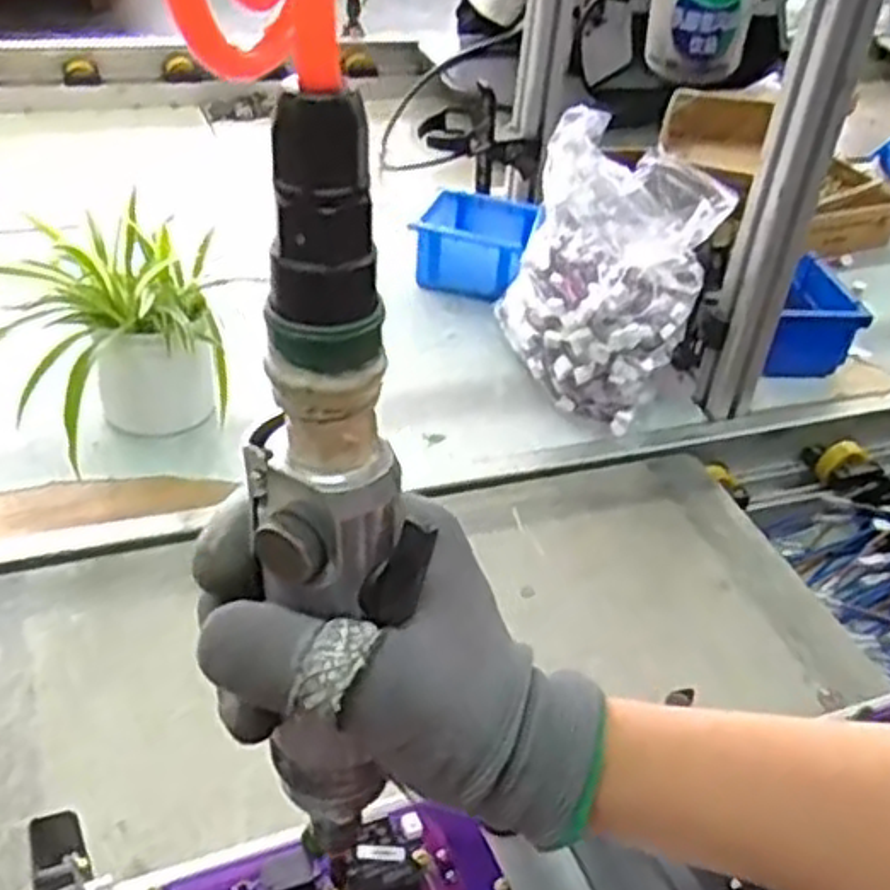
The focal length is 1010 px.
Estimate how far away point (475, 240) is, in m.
1.018
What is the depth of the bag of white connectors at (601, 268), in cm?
88.0
